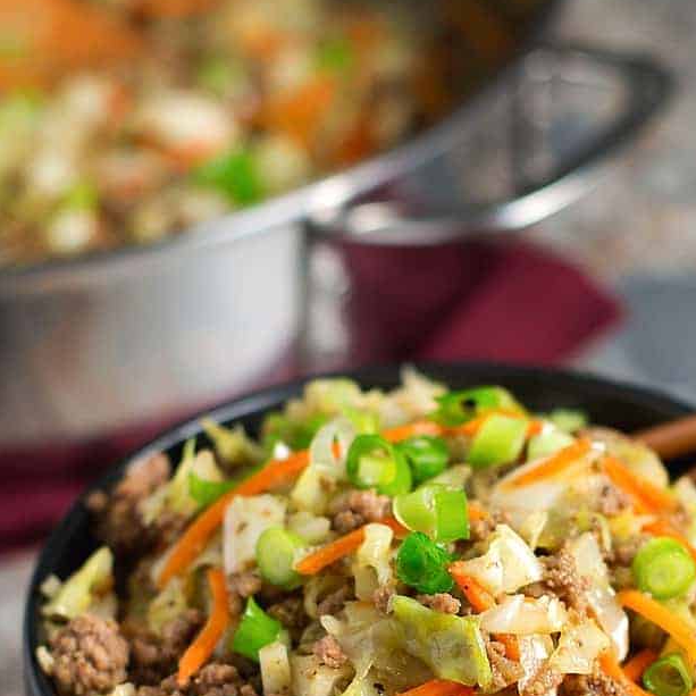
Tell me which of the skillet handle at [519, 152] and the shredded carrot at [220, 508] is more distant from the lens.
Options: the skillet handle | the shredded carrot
the skillet handle
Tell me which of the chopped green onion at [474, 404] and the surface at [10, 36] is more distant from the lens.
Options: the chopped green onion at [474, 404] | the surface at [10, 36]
the surface at [10, 36]
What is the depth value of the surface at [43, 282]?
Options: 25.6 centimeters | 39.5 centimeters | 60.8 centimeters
60.8 centimeters
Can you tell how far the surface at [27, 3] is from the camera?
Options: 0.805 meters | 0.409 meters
0.805 meters
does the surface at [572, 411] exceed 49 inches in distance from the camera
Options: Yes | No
No
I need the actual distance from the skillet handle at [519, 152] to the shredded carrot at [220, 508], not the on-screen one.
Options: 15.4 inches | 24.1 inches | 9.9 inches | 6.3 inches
9.9 inches
